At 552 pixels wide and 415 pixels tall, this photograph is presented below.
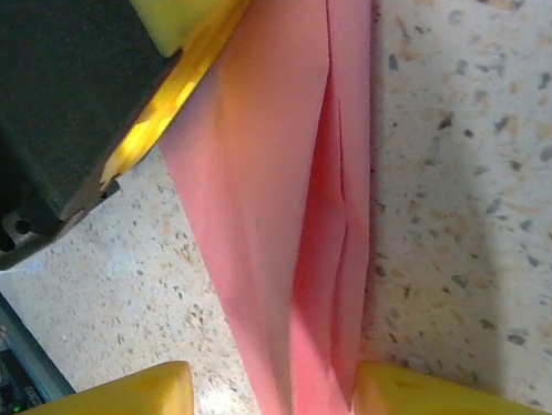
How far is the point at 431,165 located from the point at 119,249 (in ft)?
0.465

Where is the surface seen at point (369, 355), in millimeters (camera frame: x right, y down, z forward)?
(21, 33, 95)

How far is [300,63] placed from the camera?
9.3cm

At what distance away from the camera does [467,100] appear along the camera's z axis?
0.240 ft

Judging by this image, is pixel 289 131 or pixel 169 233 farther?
pixel 169 233

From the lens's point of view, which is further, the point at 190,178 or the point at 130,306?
the point at 130,306

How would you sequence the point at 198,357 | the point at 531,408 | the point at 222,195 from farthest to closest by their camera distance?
the point at 198,357
the point at 222,195
the point at 531,408

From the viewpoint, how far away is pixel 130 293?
0.593 feet

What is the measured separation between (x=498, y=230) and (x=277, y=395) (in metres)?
0.072

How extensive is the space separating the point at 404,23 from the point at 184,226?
91 millimetres

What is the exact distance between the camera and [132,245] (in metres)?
0.172

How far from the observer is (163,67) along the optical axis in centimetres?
7.2

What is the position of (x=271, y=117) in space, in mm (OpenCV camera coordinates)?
(-1, -21, 101)

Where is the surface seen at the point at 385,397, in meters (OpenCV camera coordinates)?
(0.018, 0.032, 0.072)

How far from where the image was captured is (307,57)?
0.092 meters

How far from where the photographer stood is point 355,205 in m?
0.090

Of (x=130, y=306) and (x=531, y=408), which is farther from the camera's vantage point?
(x=130, y=306)

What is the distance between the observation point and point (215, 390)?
143mm

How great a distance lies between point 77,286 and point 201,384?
0.378 feet

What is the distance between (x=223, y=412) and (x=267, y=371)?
3.8 centimetres

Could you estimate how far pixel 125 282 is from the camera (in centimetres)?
18.2

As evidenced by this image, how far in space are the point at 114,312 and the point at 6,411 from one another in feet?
0.943

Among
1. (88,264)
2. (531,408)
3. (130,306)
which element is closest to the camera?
(531,408)
